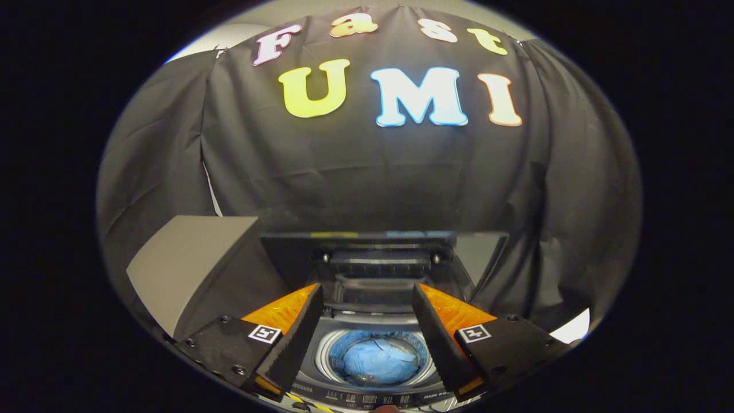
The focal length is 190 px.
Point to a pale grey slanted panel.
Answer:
(183, 258)

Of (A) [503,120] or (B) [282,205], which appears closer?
(A) [503,120]

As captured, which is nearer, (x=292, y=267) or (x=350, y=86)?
(x=292, y=267)

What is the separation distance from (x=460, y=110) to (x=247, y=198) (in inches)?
40.84

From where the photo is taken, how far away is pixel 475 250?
0.759 feet

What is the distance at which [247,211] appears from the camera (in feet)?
2.638

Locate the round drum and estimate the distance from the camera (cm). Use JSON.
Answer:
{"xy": [327, 350], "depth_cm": 31.0}

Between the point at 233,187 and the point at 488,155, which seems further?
the point at 233,187

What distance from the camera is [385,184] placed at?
2.465ft

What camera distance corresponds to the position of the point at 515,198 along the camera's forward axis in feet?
2.290

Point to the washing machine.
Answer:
[373, 396]

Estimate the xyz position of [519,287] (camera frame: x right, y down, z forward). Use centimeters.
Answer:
(80.6, 45.8, 71.8)

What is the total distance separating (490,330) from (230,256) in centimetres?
32.0

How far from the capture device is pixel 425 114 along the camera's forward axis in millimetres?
580

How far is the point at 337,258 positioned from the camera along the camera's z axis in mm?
245

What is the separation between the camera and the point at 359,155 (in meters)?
0.703

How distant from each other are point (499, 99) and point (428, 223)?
28.58 inches

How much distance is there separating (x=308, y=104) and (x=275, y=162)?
0.323m

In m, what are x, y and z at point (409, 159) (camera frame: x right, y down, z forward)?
(0.142, -0.243, 0.683)

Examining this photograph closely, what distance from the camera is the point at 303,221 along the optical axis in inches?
34.14

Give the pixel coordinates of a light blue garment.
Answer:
(378, 362)
